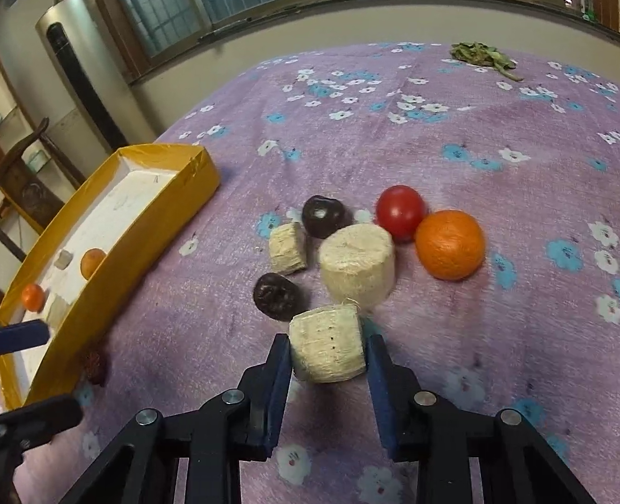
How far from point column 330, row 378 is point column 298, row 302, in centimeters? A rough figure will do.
5 centimeters
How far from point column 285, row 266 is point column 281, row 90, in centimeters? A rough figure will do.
34 centimeters
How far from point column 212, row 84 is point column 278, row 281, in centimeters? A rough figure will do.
164 centimeters
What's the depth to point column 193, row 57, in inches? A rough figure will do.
49 inches
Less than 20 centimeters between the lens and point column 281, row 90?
no
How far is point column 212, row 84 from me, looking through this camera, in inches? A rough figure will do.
54 inches
